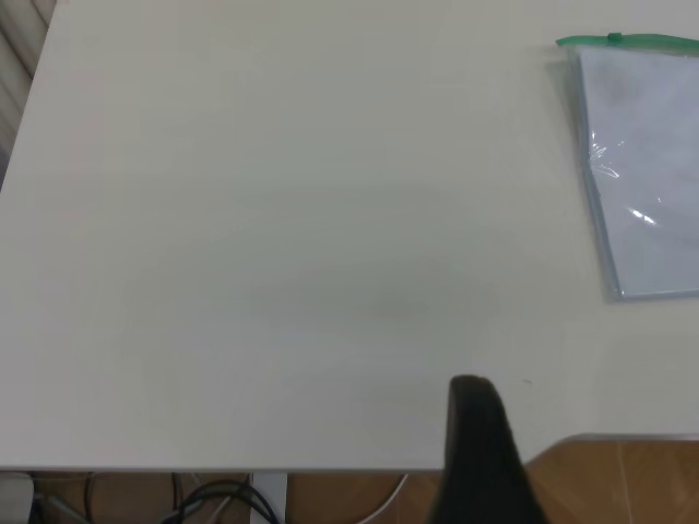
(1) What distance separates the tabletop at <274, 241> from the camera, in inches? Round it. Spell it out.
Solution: twenty-one inches
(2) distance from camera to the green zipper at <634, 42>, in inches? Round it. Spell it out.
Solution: twenty-three inches
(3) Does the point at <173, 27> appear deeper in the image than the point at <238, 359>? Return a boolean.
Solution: true
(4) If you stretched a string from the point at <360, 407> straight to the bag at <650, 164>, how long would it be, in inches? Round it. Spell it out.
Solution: twelve inches
